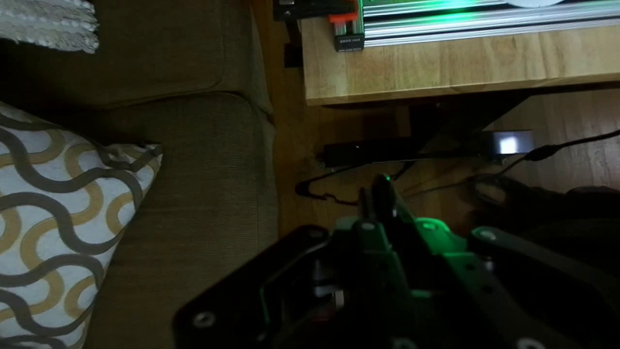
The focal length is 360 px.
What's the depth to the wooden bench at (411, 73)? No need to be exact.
19 inches
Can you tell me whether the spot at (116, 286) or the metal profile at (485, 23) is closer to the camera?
The metal profile at (485, 23)
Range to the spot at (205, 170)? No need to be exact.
30 inches
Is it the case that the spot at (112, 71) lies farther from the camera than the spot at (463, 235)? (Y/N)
N
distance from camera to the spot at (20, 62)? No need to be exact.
33 inches
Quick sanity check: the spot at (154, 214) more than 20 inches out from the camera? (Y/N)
Y
